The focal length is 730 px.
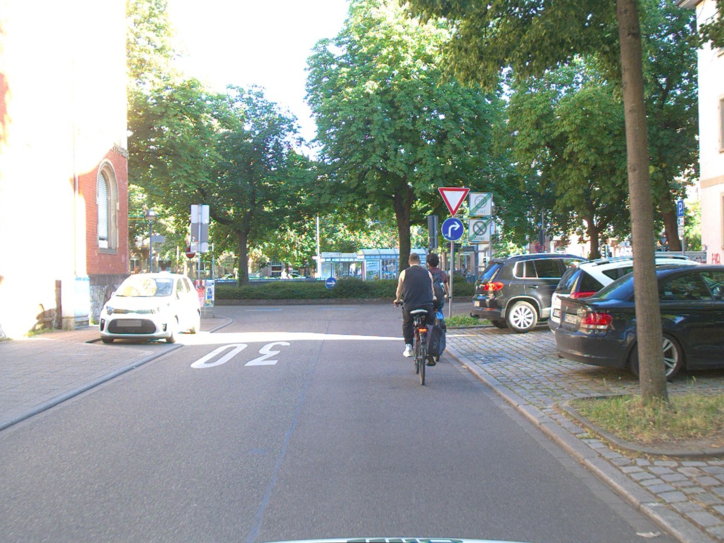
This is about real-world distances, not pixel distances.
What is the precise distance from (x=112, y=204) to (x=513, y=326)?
14.0 meters

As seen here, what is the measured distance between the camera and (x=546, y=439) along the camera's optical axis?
268 inches

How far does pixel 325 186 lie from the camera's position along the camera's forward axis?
3521 centimetres

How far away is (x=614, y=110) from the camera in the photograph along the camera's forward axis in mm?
25821

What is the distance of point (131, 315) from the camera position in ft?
51.7

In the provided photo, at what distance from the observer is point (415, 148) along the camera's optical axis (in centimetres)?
3314

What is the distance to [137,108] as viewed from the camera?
2770cm

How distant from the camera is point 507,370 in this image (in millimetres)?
10691

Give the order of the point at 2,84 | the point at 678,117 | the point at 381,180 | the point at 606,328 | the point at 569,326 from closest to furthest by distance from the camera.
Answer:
the point at 606,328, the point at 569,326, the point at 2,84, the point at 678,117, the point at 381,180

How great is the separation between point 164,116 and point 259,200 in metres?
12.4

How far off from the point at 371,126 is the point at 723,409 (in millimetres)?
26512

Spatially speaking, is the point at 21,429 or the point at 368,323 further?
the point at 368,323

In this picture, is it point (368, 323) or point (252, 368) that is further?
point (368, 323)

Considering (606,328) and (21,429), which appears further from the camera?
(606,328)

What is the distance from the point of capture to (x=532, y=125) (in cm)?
2756

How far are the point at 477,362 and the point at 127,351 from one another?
6843 mm

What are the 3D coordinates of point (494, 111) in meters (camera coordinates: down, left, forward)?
(-7.27, -6.33, 34.72)

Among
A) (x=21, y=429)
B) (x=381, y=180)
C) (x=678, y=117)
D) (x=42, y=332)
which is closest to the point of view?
(x=21, y=429)

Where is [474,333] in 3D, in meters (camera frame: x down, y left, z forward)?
(1.33, -2.53, 16.39)

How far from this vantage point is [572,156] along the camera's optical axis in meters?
27.9

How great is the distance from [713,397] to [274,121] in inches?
1236

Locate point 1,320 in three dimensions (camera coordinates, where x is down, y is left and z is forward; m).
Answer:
(1.01, 7.79, 15.85)

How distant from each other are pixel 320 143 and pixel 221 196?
5.83 metres
